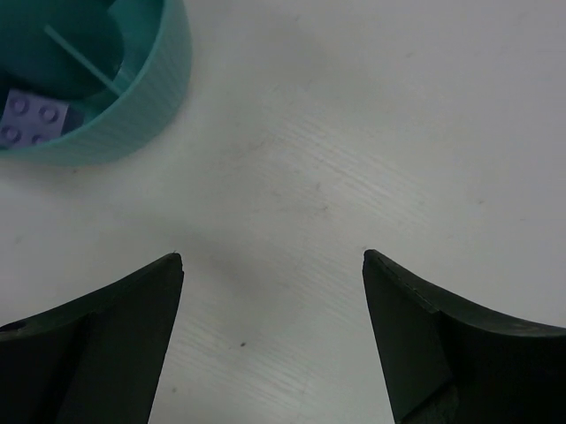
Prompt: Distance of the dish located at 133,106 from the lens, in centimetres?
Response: 16.1 cm.

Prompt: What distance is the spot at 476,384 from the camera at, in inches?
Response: 2.4 in.

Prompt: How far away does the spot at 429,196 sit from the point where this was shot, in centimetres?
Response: 26.3 cm.

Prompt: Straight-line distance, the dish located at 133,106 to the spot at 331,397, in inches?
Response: 9.2 in.

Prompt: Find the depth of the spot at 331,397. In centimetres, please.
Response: 25.9 cm.

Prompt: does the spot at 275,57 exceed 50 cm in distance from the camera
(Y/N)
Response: N.

